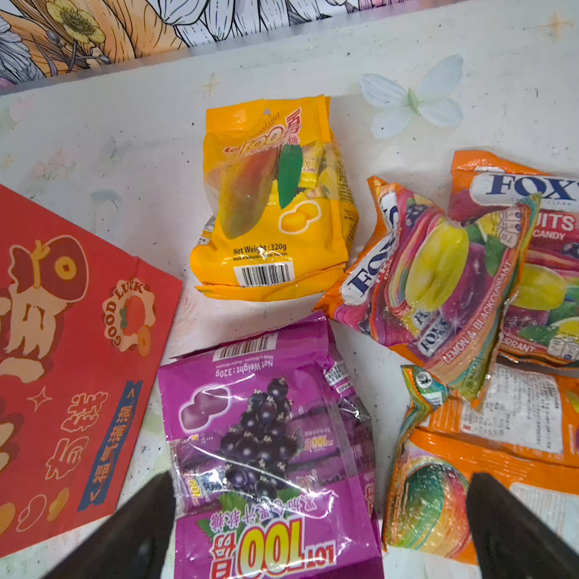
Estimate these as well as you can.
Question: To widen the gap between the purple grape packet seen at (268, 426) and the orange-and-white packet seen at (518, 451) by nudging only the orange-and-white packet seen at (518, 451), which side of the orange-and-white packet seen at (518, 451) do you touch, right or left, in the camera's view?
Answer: Left.

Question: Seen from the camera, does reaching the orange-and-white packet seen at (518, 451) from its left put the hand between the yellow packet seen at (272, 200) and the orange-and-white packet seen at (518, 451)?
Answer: Yes.

